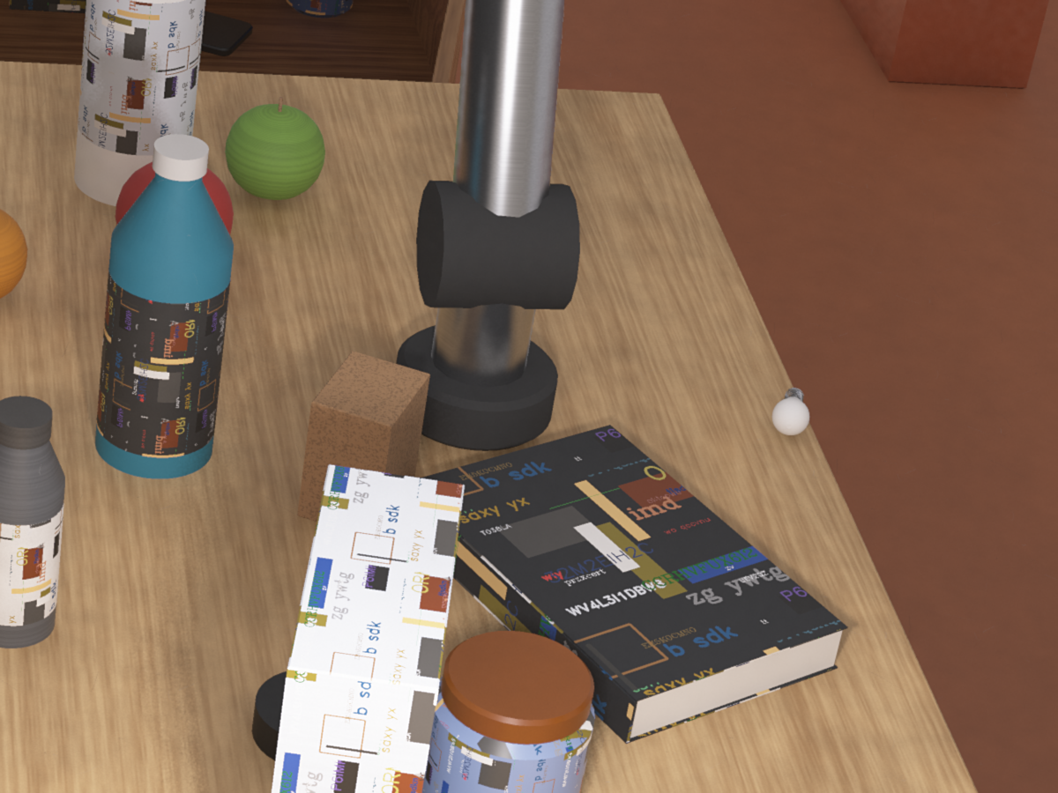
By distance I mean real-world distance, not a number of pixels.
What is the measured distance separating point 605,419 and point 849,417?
177.0cm

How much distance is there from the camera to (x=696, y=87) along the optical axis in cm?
427.5

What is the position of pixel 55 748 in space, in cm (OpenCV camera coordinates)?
(-23.9, 17.7, 149.8)

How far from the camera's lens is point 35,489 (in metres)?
1.513

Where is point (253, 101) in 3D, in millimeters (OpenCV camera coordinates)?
(-197, -211, 2124)

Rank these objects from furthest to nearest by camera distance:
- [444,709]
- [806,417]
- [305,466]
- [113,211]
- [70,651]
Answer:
[113,211] > [806,417] > [305,466] > [70,651] > [444,709]

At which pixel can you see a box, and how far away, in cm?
(363,424), 165.4 cm

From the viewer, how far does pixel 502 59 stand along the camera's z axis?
5.584 feet

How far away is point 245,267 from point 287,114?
12.1 cm

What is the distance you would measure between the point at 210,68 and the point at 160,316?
3.779 feet

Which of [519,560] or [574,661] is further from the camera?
[519,560]

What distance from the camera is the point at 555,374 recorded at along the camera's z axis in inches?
71.13

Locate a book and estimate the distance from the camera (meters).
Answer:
(633, 581), 1.642 meters

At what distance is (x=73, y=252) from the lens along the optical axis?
1.911 m

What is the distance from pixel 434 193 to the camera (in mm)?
1739

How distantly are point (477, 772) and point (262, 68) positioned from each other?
1.476m

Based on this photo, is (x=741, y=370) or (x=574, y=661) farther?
(x=741, y=370)

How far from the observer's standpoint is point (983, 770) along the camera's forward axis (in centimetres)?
302.8

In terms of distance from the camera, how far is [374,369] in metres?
1.695
